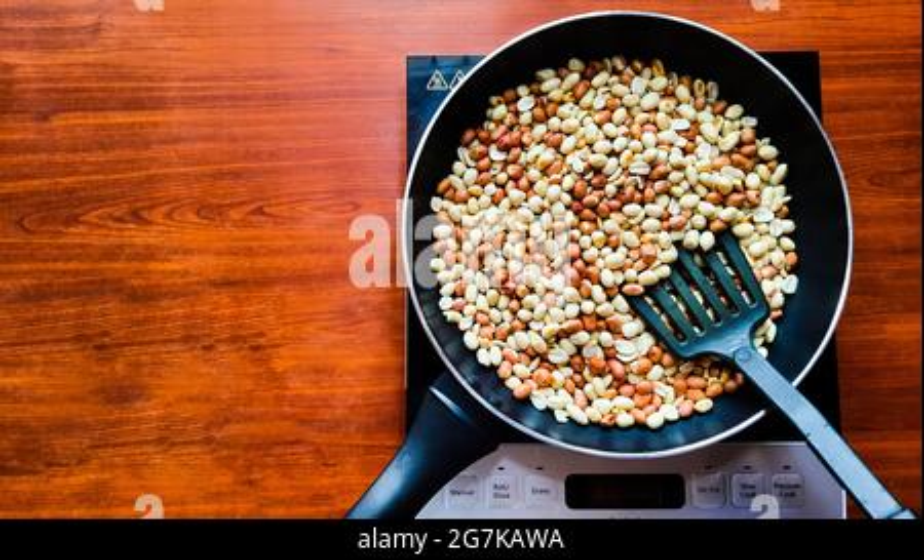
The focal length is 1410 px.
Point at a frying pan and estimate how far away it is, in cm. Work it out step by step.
Location: (477, 386)
Edges: (366, 513), (781, 74)
Size in pixels = √((781 − 366)² + (513 − 74)²) = 604 px
Real size ≈ 38.9 cm
Distance = focal length × real size / size in pixels = 1410 × 38.9 / 604 = 90.8 cm
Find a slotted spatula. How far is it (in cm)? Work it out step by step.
Location: (736, 345)
Edges: (674, 263), (894, 517)
Size in pixels = √((894 − 674)² + (517 − 263)²) = 336 px
Real size ≈ 21.7 cm
Distance = focal length × real size / size in pixels = 1410 × 21.7 / 336 = 91.1 cm
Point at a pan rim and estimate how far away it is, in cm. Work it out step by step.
Location: (547, 437)
Edges: (415, 306), (842, 171)
Size in pixels = √((842 − 415)² + (306 − 171)²) = 448 px
Real size ≈ 28.1 cm
Distance = focal length × real size / size in pixels = 1410 × 28.1 / 448 = 88.4 cm
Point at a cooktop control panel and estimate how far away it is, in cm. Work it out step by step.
Location: (641, 487)
Edges: (428, 503), (834, 483)
Size in pixels = √((834 − 428)² + (503 − 483)²) = 406 px
Real size ≈ 26.7 cm
Distance = focal length × real size / size in pixels = 1410 × 26.7 / 406 = 92.7 cm
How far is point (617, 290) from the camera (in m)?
0.930
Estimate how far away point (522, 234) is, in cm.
93.7
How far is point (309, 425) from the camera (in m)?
0.960
